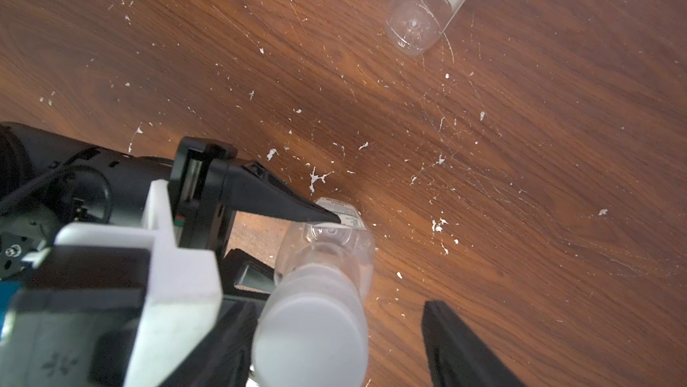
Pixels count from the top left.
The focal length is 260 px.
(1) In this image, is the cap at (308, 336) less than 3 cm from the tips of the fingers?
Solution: yes
